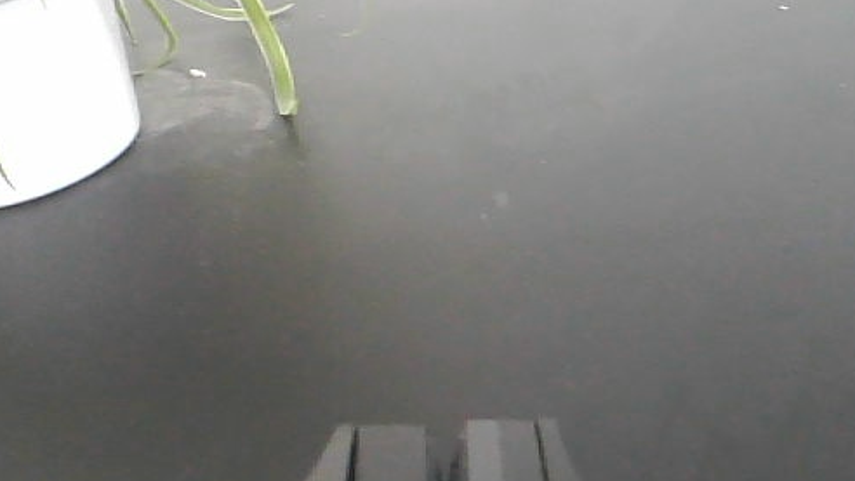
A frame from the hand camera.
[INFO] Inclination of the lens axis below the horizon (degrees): 34
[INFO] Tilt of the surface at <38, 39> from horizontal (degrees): 77
